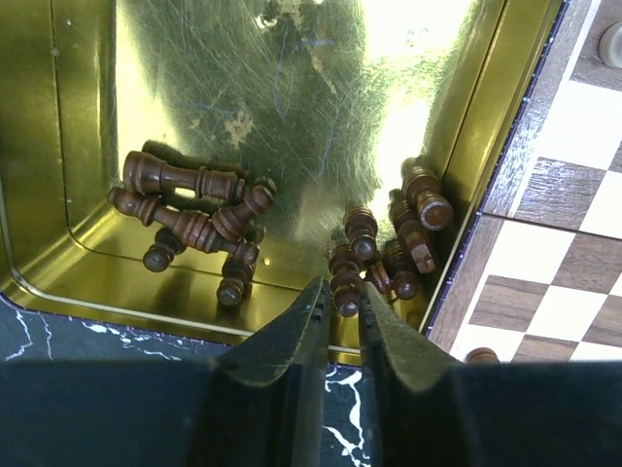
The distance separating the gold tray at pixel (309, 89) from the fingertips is 8 centimetres.
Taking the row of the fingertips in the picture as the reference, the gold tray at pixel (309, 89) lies above it.
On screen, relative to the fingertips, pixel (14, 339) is lower.
